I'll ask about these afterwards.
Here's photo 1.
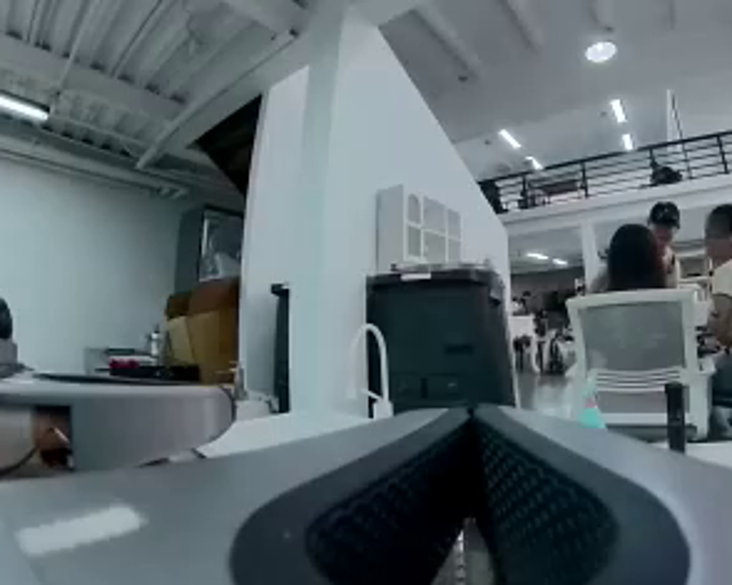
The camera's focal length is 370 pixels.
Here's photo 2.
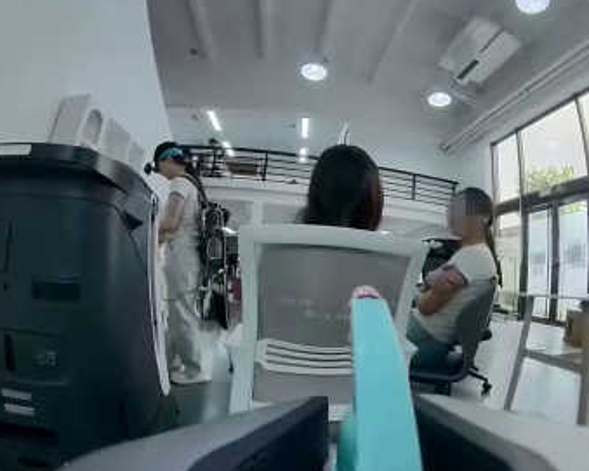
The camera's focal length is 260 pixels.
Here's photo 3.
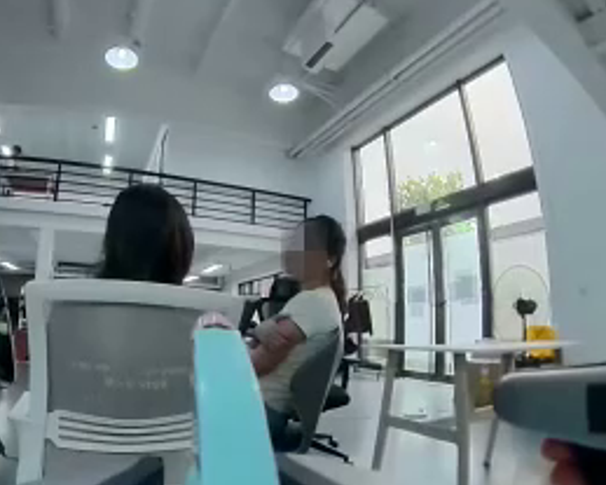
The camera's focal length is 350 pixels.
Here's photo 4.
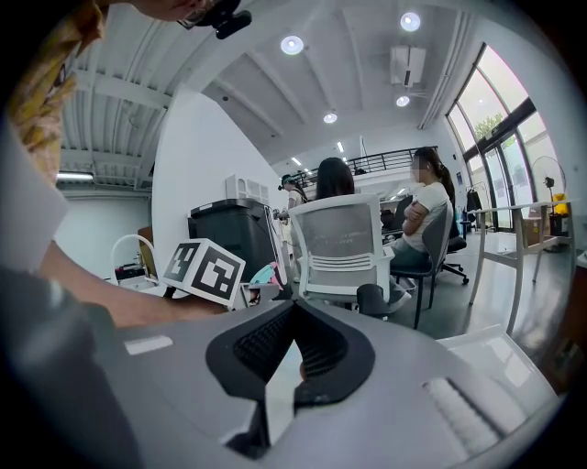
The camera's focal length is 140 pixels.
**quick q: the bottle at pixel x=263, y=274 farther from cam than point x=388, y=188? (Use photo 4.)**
Nope.

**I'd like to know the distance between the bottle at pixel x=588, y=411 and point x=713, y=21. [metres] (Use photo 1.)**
6.43 m.

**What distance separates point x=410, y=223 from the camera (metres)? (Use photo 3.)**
5.32 m.

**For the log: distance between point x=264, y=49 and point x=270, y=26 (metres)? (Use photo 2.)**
0.55 m.

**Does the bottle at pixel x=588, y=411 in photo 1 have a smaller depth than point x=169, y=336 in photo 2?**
Yep.

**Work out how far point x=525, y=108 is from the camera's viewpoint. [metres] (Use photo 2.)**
3.32 m.

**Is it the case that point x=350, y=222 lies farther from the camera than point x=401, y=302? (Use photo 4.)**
Nope.

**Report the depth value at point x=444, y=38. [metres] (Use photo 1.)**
5.07 m.

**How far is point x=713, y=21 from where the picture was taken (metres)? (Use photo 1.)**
2.99 m.

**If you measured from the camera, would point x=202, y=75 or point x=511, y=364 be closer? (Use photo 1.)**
Point x=511, y=364.

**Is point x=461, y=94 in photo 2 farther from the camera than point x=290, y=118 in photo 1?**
Yep.

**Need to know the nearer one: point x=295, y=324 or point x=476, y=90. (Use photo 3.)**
Point x=295, y=324.

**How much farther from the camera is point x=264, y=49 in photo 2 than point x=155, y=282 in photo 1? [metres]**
0.66 m.

